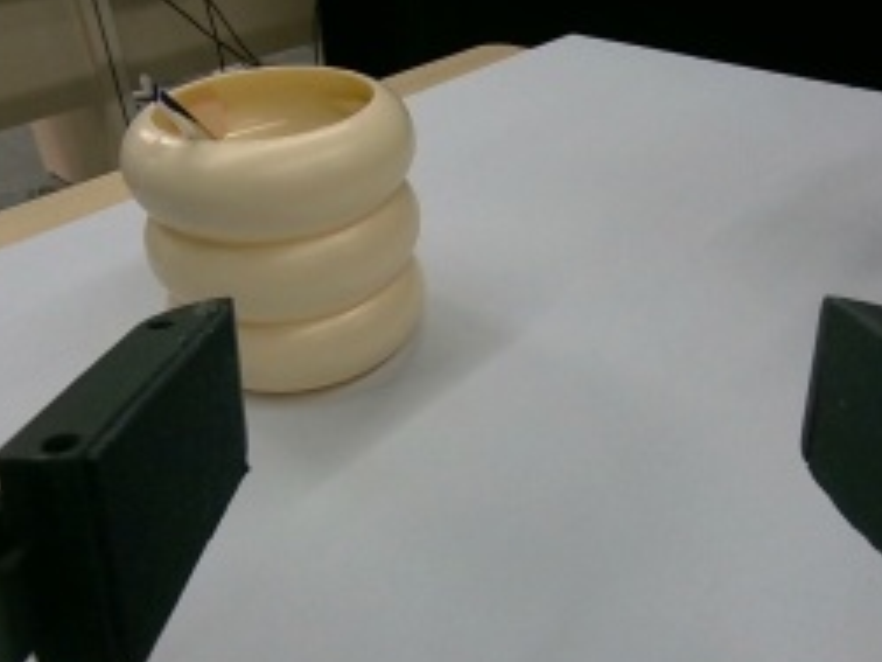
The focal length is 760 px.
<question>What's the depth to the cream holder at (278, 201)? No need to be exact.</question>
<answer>About 24 centimetres.</answer>
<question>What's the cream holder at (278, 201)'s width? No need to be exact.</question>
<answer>It's about 10 centimetres across.</answer>
